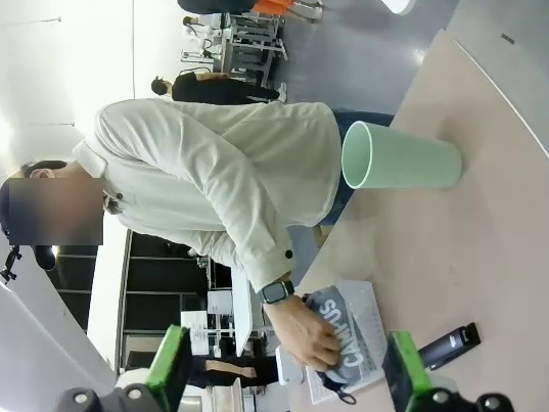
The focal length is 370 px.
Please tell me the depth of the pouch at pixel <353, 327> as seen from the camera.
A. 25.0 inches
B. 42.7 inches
A
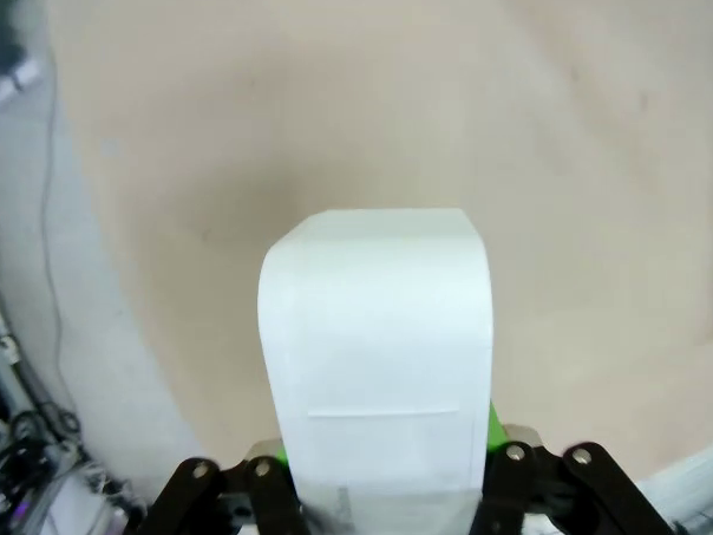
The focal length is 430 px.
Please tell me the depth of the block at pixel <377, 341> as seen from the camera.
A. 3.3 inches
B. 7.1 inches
A
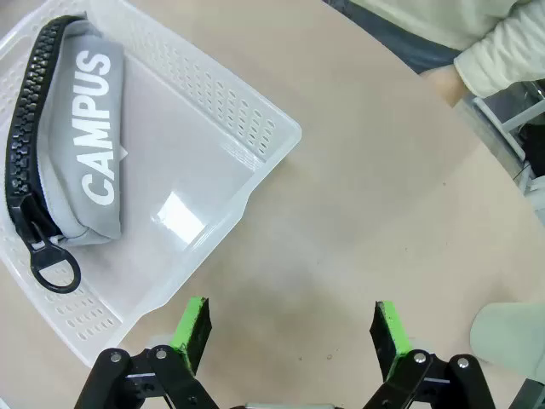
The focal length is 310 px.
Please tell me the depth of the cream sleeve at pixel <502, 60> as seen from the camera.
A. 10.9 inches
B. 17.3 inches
A
